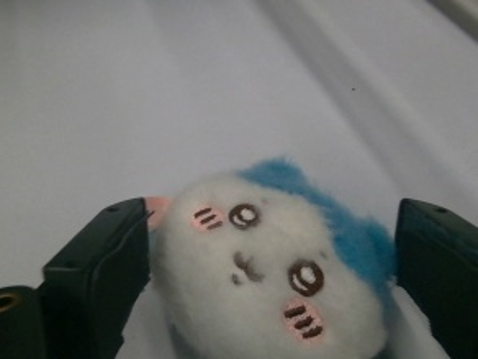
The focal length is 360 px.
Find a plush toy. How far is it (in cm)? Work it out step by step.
Location: (272, 266)
Edges: (169, 209), (377, 353)
Size in pixels = √((377 - 169)² + (353 - 209)²) = 253 px
True size ≈ 6.1 cm
Depth = focal length · true size / size in pixels = 360 · 6.1 / 253 = 8.7 cm
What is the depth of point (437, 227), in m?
0.074
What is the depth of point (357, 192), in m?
0.125
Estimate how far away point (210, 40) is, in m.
0.174
